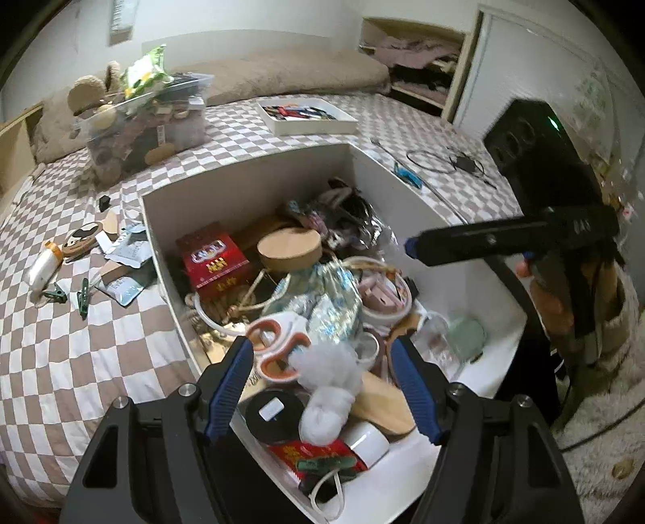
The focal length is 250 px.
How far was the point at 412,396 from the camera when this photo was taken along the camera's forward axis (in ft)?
0.283

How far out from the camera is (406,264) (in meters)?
0.309

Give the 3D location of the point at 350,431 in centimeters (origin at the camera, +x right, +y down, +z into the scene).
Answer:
(2.6, 13.3, 18.1)

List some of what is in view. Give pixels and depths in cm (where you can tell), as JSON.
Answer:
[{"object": "blue-patterned pouch", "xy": [327, 298], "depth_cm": 24.6}, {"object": "checkered bed", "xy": [81, 363]}, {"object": "white plastic wad", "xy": [331, 375], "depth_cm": 16.7}, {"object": "red carton", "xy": [214, 258], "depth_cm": 22.4}, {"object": "round wooden case", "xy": [288, 248], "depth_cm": 24.7}, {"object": "black round lid", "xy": [274, 415], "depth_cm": 17.2}]

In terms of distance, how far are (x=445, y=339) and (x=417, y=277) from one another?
89 millimetres

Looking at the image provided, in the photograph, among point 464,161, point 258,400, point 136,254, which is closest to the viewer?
point 258,400

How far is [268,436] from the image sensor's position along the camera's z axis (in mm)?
162

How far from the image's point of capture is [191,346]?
0.434 feet

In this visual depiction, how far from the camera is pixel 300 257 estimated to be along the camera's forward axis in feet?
0.783

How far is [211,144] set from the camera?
0.556 m

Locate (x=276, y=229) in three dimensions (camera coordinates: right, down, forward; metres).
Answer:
(-0.051, -0.055, 0.283)

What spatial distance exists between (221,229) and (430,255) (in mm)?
219

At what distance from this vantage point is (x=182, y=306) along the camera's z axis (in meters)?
0.208

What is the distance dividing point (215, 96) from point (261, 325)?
108.4cm

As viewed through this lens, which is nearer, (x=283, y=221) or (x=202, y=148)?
(x=283, y=221)

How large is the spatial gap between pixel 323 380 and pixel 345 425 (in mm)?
61

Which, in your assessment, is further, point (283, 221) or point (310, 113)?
point (310, 113)

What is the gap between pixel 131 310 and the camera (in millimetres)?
230
